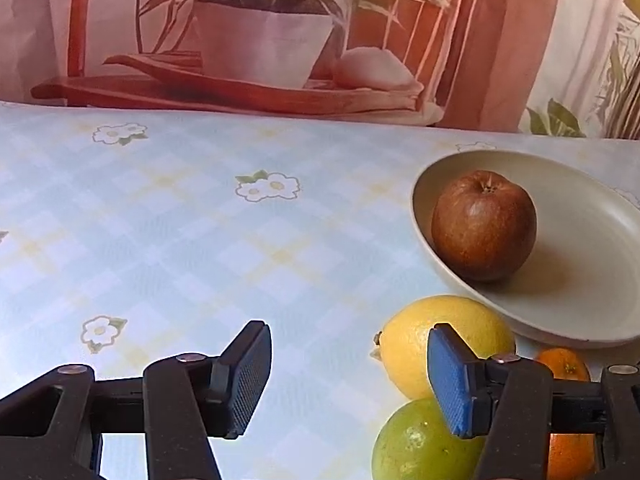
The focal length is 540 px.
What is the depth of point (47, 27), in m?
0.481
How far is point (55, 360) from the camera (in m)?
0.230
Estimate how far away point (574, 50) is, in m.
0.597
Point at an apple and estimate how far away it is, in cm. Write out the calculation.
Position in the image: (483, 224)
Edge pixels: (436, 200), (529, 255)
Span in the image = sqrt((529 - 436)^2 + (255 - 200)^2) = 108 px
Real span: about 6.4 cm
Depth = focal length * real span / span in the image = 540 * 6.4 / 108 = 32.0 cm
